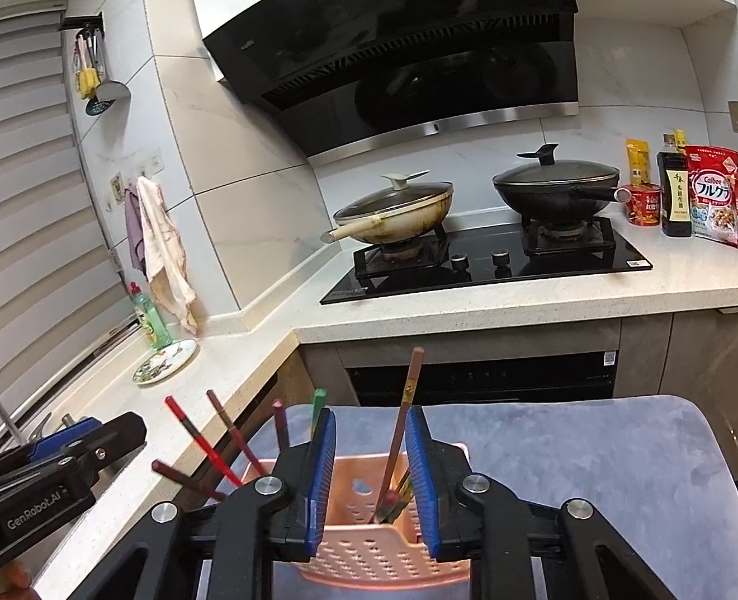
- the basket at (368, 562) distance from lens: 22 centimetres
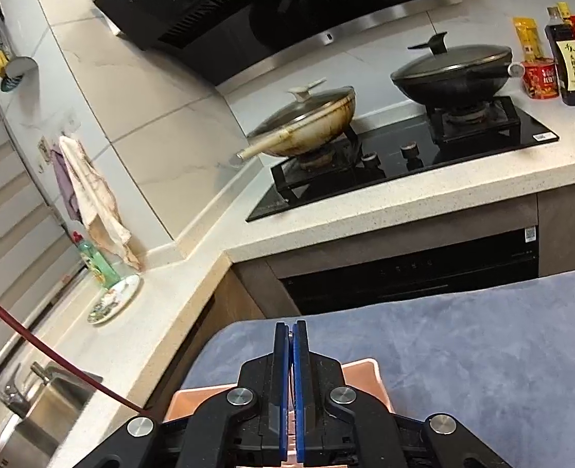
- the blue-grey cloth at (521, 371) distance from lens: 25 centimetres
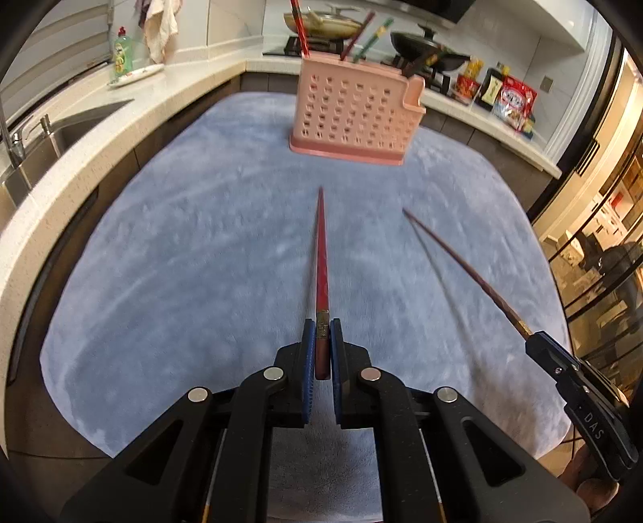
- the pink holder at (354, 117) distance from lens: 29 centimetres
